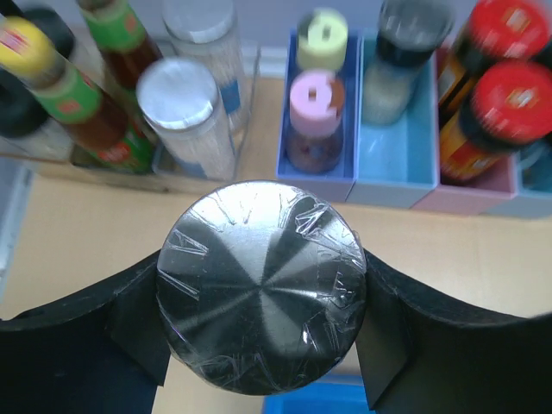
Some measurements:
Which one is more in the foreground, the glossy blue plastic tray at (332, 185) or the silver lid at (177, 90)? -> silver lid
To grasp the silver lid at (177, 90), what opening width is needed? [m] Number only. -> 0.062
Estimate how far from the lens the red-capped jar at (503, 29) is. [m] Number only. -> 0.296
